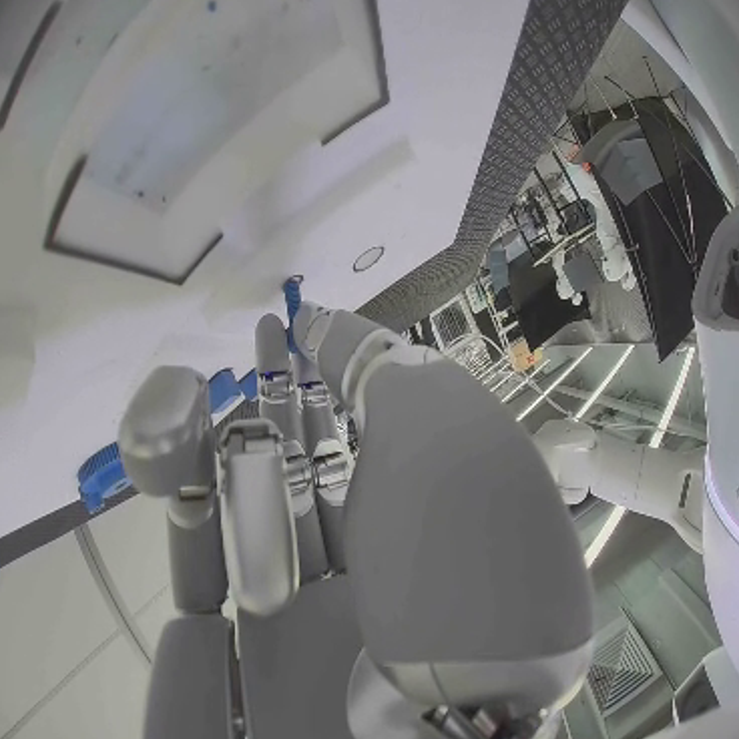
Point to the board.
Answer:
(223, 99)

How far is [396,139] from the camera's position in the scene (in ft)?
0.310

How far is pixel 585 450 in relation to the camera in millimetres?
355

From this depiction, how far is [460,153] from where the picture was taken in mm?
125

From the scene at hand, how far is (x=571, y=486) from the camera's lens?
0.361 m

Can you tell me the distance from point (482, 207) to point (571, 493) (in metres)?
0.399

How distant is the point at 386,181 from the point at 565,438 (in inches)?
17.43

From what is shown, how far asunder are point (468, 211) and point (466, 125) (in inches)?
4.47

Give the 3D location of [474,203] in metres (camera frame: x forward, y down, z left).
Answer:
(0.200, -0.111, -0.085)

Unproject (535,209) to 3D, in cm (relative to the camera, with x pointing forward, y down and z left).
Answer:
(198.7, -116.6, -142.9)

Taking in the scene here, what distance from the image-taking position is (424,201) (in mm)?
152

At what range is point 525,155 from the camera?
0.156 meters

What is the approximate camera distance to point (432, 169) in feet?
0.413

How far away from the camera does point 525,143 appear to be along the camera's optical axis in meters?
0.140
